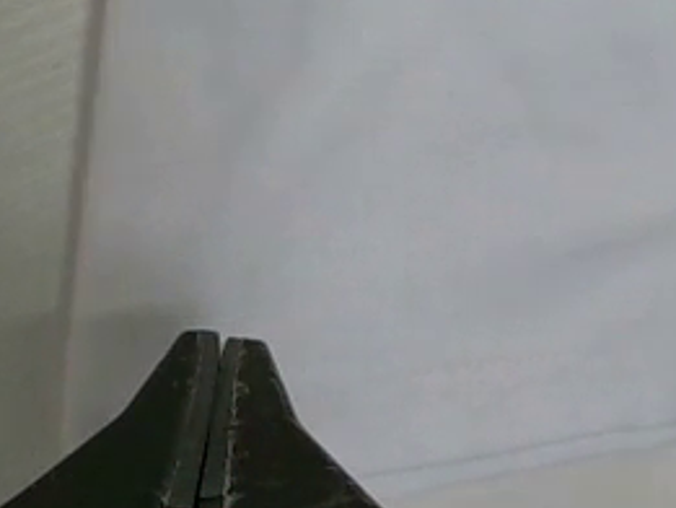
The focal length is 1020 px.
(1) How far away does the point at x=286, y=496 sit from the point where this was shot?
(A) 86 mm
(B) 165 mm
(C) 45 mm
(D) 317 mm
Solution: A
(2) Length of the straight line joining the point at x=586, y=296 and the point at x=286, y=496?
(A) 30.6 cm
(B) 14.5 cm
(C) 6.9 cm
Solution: B
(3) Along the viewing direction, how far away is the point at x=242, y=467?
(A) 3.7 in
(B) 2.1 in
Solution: A
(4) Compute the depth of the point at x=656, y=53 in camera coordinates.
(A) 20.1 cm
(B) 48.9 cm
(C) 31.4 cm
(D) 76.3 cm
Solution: A
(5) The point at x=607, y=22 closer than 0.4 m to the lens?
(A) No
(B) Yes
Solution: B
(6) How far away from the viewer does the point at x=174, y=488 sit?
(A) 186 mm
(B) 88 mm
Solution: B
